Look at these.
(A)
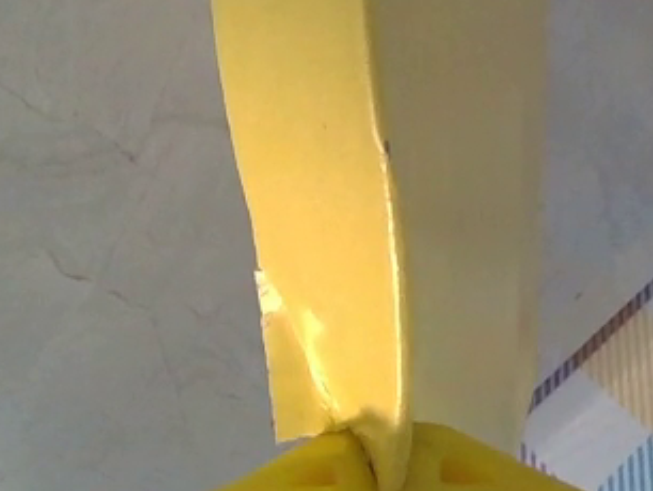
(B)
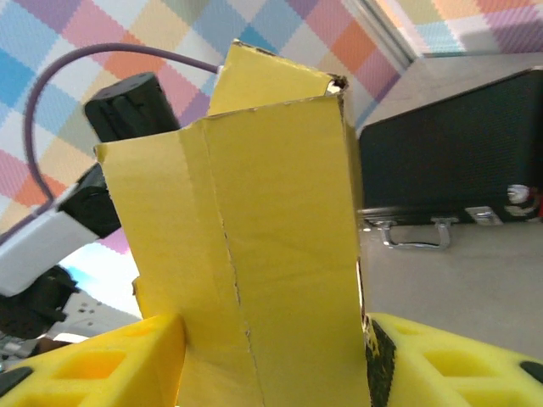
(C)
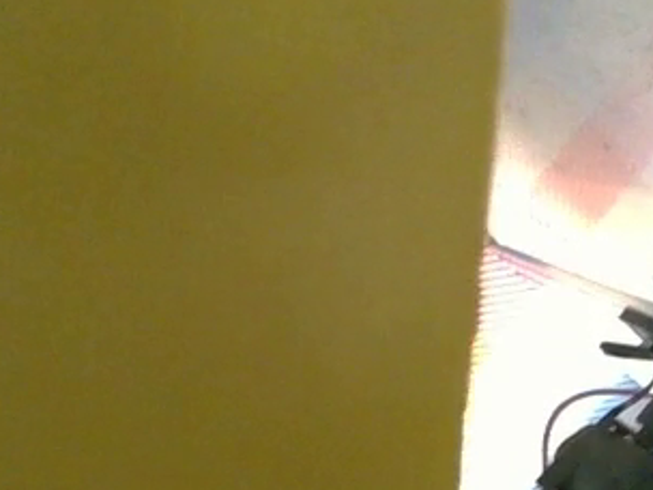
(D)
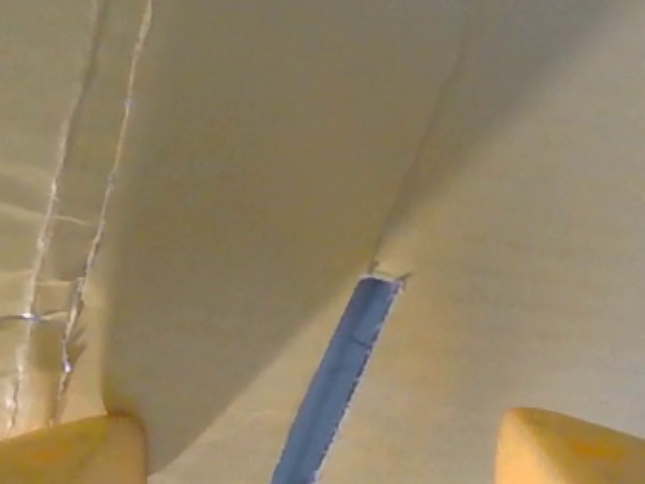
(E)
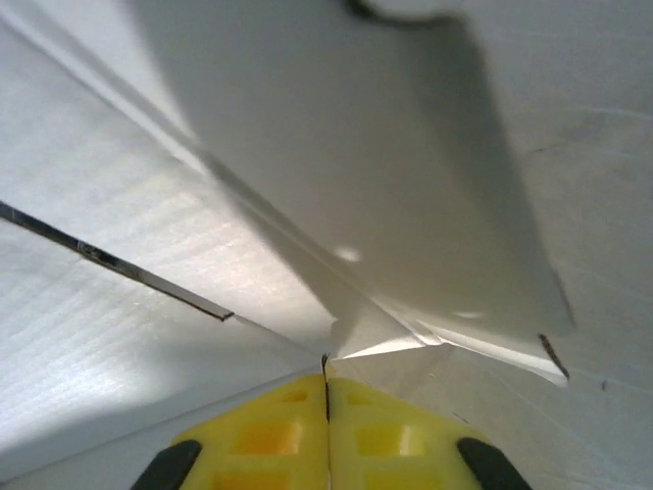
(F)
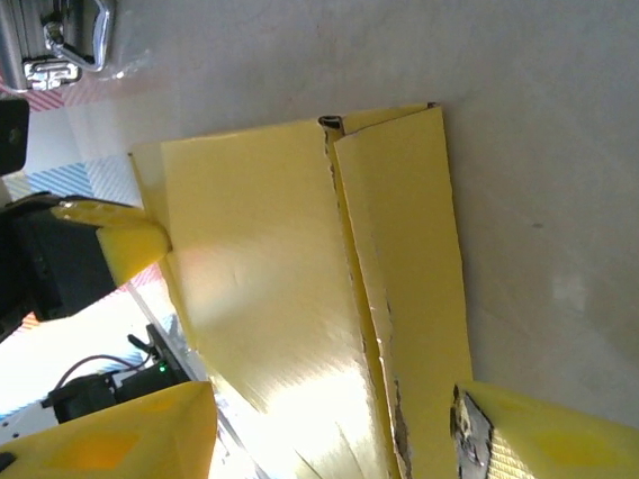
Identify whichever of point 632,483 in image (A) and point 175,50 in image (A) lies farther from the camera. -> point 632,483 in image (A)
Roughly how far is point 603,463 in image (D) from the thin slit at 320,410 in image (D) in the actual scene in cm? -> 4 centimetres
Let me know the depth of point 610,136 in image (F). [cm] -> 8 centimetres
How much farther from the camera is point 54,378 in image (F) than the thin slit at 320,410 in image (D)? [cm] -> 71 centimetres
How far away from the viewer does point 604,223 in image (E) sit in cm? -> 9 centimetres
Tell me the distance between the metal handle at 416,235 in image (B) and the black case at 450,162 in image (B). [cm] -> 12 centimetres
